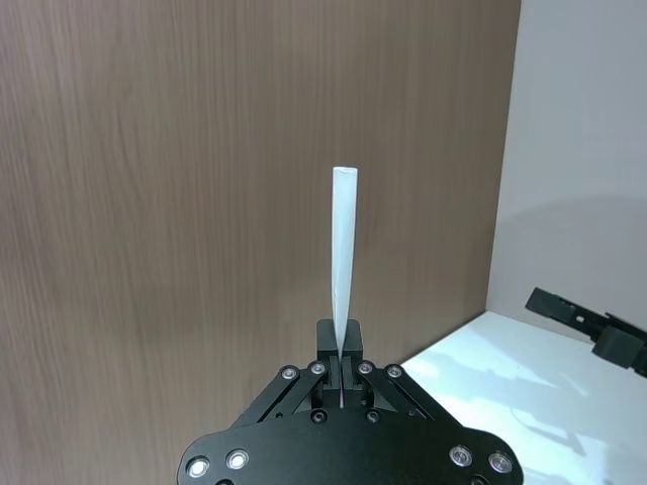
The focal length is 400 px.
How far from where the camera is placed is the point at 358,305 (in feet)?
1.750

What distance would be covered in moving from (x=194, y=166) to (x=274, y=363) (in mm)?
238

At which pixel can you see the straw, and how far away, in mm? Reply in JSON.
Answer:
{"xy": [343, 262], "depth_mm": 156}

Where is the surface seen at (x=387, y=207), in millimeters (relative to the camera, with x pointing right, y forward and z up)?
(86, 529, 49)

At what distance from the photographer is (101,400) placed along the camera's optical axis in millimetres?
325

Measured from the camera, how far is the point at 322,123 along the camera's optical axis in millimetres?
423

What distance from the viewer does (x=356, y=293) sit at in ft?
1.719

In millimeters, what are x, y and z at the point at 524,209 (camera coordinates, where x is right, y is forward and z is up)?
(371, 728, 65)

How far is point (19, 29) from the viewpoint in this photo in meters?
0.241

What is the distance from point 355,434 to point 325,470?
16 millimetres

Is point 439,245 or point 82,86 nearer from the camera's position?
point 82,86

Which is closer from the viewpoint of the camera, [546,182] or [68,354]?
[68,354]

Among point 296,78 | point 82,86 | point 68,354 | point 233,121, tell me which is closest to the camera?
point 82,86

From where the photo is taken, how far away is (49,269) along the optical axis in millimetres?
280

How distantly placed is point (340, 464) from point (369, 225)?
40.6 centimetres

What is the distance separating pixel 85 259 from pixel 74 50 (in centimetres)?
14.5

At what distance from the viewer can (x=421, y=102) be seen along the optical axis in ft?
1.736

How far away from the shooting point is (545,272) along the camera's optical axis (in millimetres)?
731
